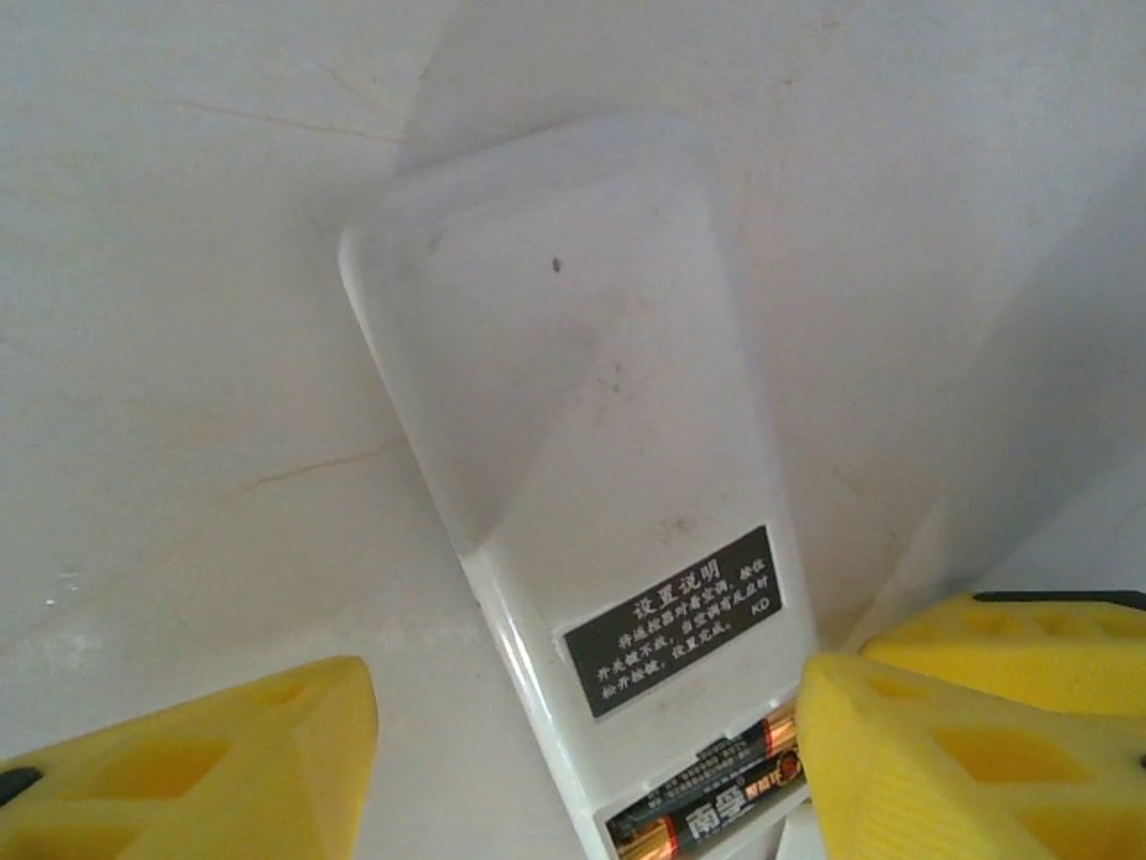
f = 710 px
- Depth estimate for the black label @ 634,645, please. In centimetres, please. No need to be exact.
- 11 cm
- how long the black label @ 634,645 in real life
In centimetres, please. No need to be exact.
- 4 cm
